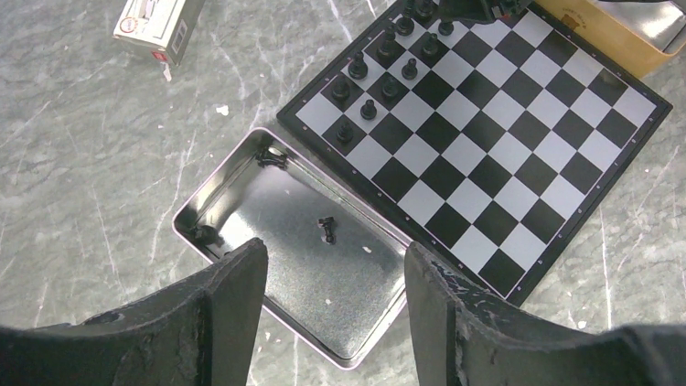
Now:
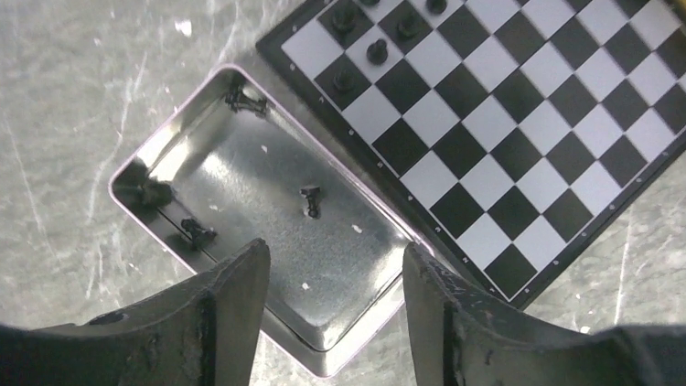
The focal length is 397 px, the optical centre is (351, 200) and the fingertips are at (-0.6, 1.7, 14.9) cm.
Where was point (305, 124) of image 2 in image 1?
[318, 171]
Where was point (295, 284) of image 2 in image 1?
[319, 300]
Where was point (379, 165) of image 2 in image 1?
[379, 194]
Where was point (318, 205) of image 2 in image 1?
[333, 232]
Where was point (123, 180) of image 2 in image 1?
[179, 221]
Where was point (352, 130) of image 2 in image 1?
[355, 170]
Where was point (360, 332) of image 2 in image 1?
[377, 338]
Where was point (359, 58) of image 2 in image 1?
[355, 116]
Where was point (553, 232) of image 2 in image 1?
[533, 236]
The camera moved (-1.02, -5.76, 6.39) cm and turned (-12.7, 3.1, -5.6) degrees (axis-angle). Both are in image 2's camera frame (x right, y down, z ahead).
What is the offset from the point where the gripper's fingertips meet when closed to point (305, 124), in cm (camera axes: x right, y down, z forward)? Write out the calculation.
Match in image 1: (318, 171)
Lens distortion: small
Corrected for the turn = (318, 171) rotated by (12.7, -3.1, 5.6) degrees = (302, 75)
Shift in y = 75 - 124 = -49 px
Pixels from centre = 75 - 200 = -125 px
Depth = (focal length × move down - pixels from centre × move ahead) / shift = (397 × (-5.76) - (-125) × 6.39) / (-49) = (-2286.72 - (-798.75)) / (-49) = -1487.97 / (-49) = 30.4 cm
Right of the camera = (x - centre x) × depth / focal length = (305 - 351) × 30.4 / 397 = -3.5 cm
Down from the camera = (y - centre y) × depth / focal length = (124 - 200) × 30.4 / 397 = -5.8 cm
Offset = (right, down, depth) - fingertips = (-3.5, -5.8, 30.4) - (-0.6, 1.7, 14.9) = (-2.9, -7.5, 15.5) cm
Between the fingers? no
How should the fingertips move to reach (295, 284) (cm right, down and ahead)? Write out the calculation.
Match in image 1: (319, 300)
Lens distortion: small
Corrected for the turn = (319, 300) rotated by (12.7, -3.1, 5.6) degrees = (293, 206)
Shift in y = 206 - 284 = -78 px
Pixels from centre = 206 - 200 = 6 px
Depth = (focal length × move down - pixels from centre × move ahead) / shift = (397 × (-5.76) - 6 × 6.39) / (-78) = (-2286.72 - 38.34) / (-78) = -2325.06 / (-78) = 29.8 cm
Right of the camera = (x - centre x) × depth / focal length = (295 - 351) × 29.8 / 397 = -4.2 cm
Down from the camera = (y - centre y) × depth / focal length = (284 - 200) × 29.8 / 397 = 6.3 cm
Offset = (right, down, depth) - fingertips = (-4.2, 6.3, 29.8) - (-0.6, 1.7, 14.9) = (-3.6, 4.6, 14.9) cm
Between the fingers? no
